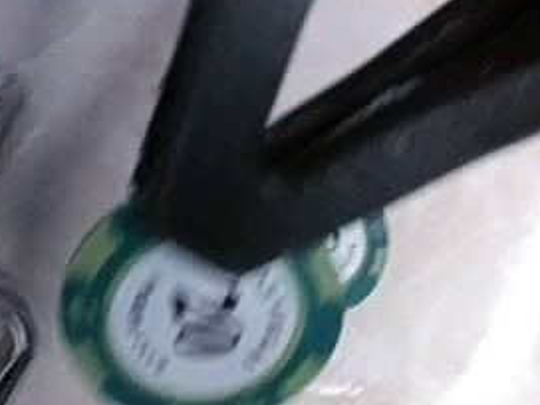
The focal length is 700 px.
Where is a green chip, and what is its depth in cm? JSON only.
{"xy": [189, 344], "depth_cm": 9.5}
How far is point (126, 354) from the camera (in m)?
0.09
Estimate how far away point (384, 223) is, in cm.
18.8
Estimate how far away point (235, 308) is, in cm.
9.4
